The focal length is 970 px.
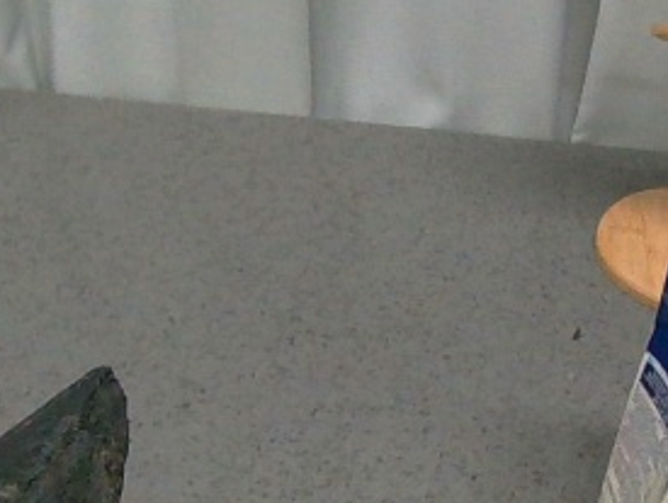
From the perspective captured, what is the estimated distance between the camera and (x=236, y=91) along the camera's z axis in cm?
73.8

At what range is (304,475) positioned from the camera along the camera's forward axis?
452mm

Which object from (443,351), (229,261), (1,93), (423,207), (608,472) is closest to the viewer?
(608,472)

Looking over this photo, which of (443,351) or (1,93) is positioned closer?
(443,351)

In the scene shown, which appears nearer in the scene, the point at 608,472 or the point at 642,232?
the point at 608,472

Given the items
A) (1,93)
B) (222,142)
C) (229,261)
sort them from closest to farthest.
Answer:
(229,261)
(222,142)
(1,93)

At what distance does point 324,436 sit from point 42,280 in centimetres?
20.4

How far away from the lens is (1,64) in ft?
2.510

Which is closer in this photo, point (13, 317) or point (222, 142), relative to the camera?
point (13, 317)

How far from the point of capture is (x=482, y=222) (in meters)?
0.621

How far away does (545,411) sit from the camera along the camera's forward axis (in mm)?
484

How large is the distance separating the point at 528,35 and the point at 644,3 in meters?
0.083

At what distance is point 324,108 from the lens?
0.739 metres

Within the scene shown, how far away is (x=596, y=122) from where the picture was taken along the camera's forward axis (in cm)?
69.2

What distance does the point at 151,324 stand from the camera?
0.541 m

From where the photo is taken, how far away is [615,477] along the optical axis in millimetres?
393

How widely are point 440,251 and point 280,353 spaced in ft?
0.432

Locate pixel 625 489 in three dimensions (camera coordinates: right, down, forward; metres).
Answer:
(0.115, 0.094, 0.377)

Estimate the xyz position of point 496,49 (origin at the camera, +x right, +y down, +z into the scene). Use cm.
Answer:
(11.5, -14.3, 67.6)

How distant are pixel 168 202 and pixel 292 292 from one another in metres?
0.125

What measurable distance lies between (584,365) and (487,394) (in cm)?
6.0

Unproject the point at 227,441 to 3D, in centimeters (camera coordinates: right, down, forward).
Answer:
(-5.0, 9.0, 47.1)

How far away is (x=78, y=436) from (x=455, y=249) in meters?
0.519
